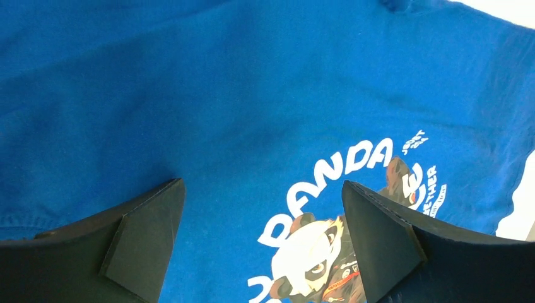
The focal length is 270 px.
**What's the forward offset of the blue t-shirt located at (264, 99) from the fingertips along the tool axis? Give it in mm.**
52 mm.

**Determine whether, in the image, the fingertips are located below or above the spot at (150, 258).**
Above.

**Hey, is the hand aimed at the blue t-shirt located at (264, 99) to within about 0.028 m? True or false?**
True.

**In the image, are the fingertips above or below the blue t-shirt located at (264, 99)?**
Below.

